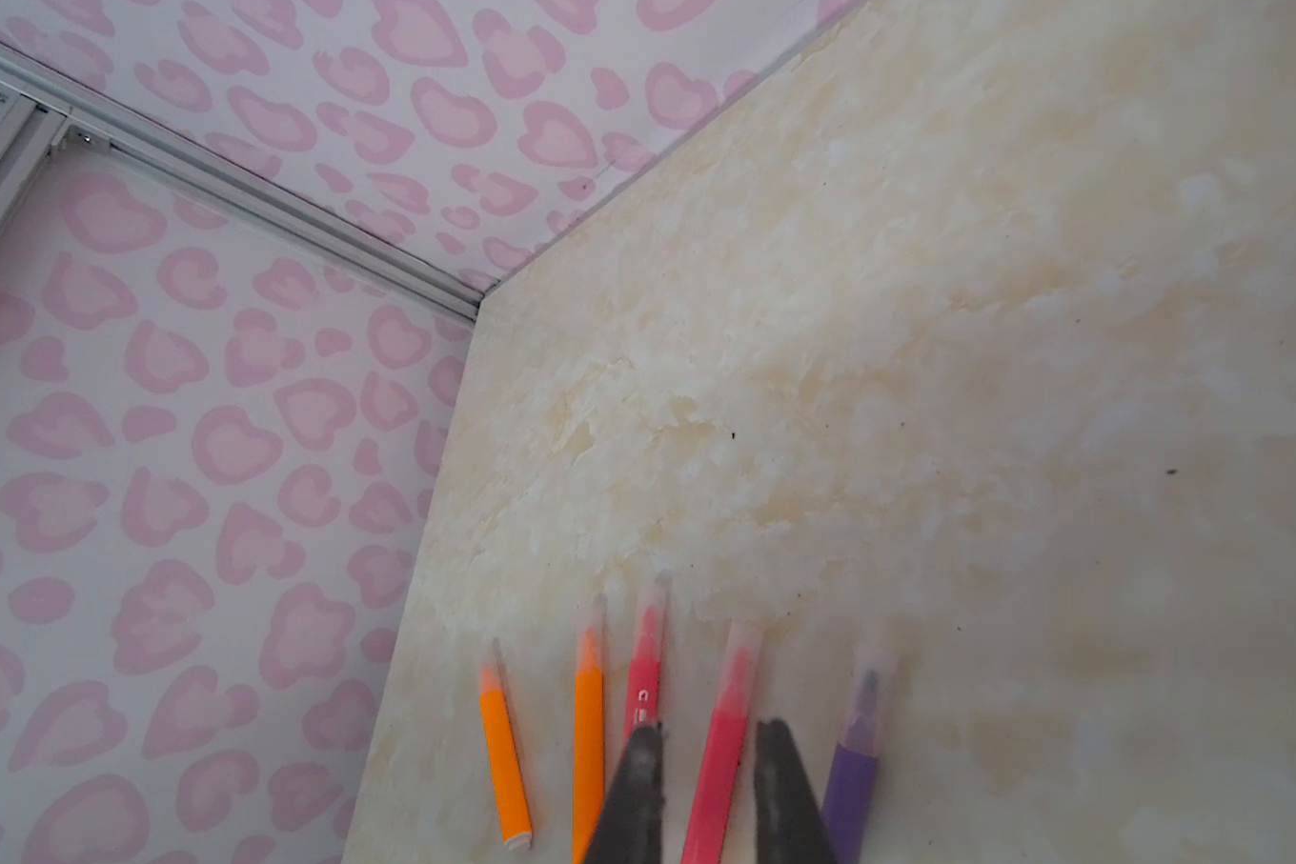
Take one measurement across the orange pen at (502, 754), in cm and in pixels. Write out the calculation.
Real size ≈ 13.3 cm
Edge pixels: (484, 651), (519, 848)
Apparent size = √((519 - 484)² + (848 - 651)²) = 200 px
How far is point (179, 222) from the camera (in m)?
0.627
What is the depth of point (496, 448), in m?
0.578
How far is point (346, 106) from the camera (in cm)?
56.7
